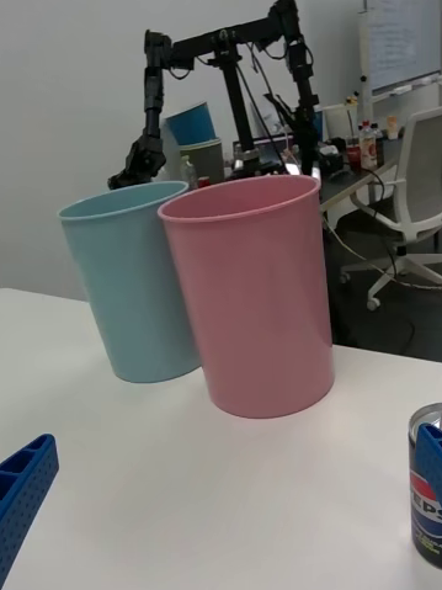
Quick one: point <209, 76> nearer the lens than point <126, 467>? True or false?
Answer: False.
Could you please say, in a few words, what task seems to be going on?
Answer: Picking up a drink can
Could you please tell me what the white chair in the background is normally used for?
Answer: It is normally used for sitting on, such as when working at a desk.
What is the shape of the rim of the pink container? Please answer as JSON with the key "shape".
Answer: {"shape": "round"}
Which is closer to where the photo was taken from, point <41, 378> or the can at pixel <430, 517>?
Answer: The nearer one is the can at pixel <430, 517>.
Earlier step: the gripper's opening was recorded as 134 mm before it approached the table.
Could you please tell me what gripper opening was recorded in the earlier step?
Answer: The recorded gripper opening was 134 mm.
In this picture, how far from the camera is point <376, 363>?
Answer: That's 55.8 centimeters.
